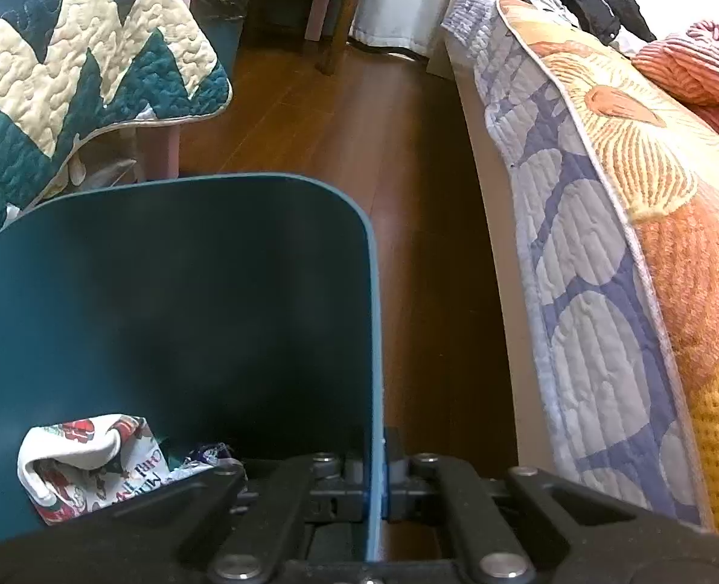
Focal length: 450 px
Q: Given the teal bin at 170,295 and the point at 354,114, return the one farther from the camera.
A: Farther: the point at 354,114
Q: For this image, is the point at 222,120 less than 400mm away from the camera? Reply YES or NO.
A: NO
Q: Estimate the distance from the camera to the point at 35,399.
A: About 203mm from the camera.
